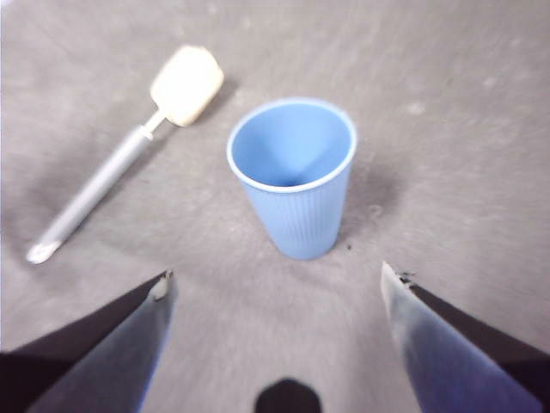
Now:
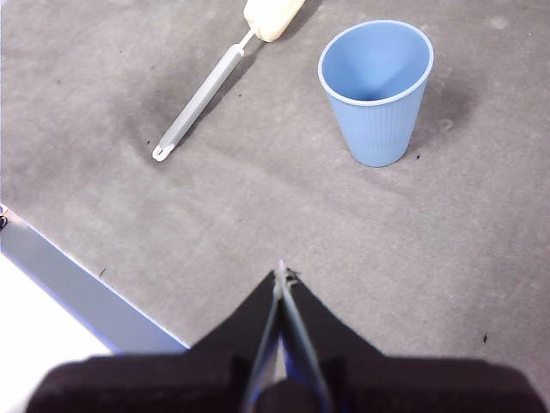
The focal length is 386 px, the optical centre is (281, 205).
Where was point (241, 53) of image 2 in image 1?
[150, 138]
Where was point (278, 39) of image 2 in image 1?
[193, 123]
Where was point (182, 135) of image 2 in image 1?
[72, 230]
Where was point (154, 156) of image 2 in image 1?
[30, 257]
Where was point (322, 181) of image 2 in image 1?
[242, 281]
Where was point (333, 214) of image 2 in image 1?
[255, 322]
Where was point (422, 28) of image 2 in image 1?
[341, 114]
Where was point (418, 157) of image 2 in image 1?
[349, 247]
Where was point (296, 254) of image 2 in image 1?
[208, 381]
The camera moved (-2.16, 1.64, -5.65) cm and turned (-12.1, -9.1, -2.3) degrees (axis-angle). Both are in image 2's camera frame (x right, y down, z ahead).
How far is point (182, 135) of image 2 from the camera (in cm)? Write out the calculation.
In image 1: (72, 230)
Lens distortion: small
Corrected for the turn = (72, 230) rotated by (12.1, 9.1, 2.3) degrees = (145, 142)
Disparity in x = 145 − 182 = -37 px
Pixels from centre = 145 − 281 = -136 px
Depth = (focal length × move right − pixels from centre × move ahead) / disparity = (386 × (-2.16) − (-136) × (-5.65)) / (-37) = (-833.76 − 768.4) / (-37) = -1602.16 / (-37) = 43.3 cm
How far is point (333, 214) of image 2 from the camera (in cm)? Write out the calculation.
In image 1: (255, 322)
Lens distortion: small
Corrected for the turn = (255, 322) rotated by (12.1, 9.1, 2.3) degrees = (314, 237)
Disparity in y = 237 − 214 = 23 px
Pixels from centre = 237 − 205 = 32 px
Depth = (focal length × move down − pixels from centre × move ahead) / disparity = (386 × 1.64 − 32 × (-5.65)) / 23 = (633.04 − (-180.8)) / 23 = 813.84 / 23 = 35.4 cm
